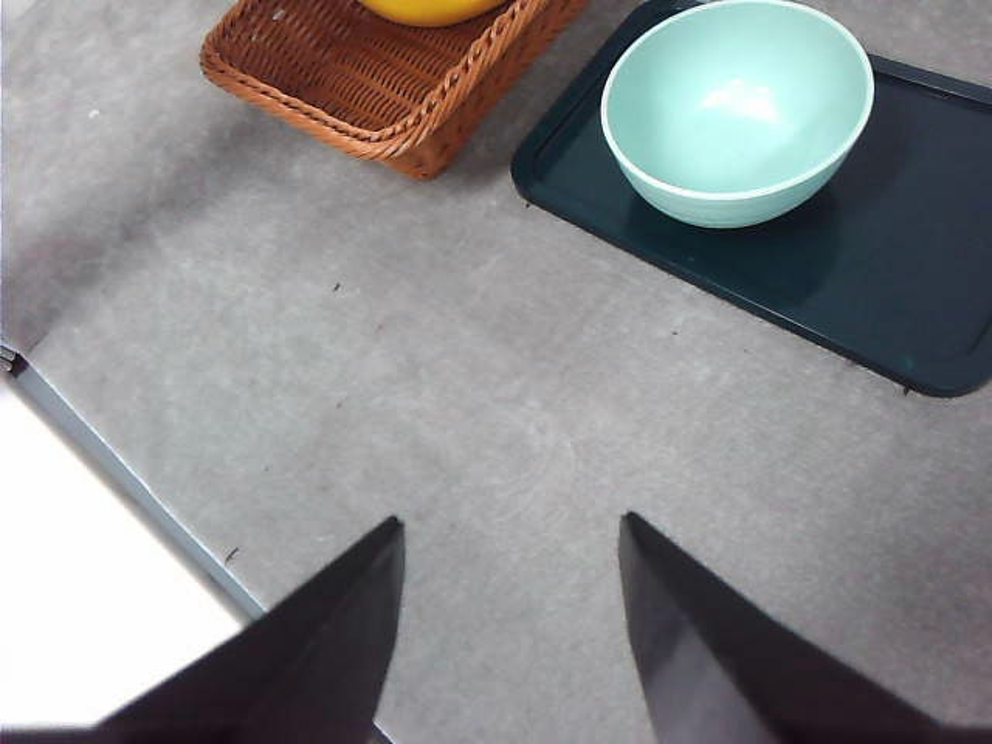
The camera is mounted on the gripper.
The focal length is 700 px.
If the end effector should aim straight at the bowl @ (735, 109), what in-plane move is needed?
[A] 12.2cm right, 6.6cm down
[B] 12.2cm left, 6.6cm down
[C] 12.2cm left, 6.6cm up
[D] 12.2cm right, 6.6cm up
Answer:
[D] 12.2cm right, 6.6cm up
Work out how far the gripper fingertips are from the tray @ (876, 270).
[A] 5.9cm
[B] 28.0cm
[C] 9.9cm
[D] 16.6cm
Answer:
[B] 28.0cm
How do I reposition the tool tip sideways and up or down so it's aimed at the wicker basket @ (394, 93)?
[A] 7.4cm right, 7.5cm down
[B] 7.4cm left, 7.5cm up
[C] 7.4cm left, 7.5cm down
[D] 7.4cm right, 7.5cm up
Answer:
[B] 7.4cm left, 7.5cm up
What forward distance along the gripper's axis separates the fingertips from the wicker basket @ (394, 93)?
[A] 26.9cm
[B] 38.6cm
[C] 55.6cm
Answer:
[B] 38.6cm
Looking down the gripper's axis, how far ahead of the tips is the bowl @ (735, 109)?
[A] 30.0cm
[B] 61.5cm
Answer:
[A] 30.0cm
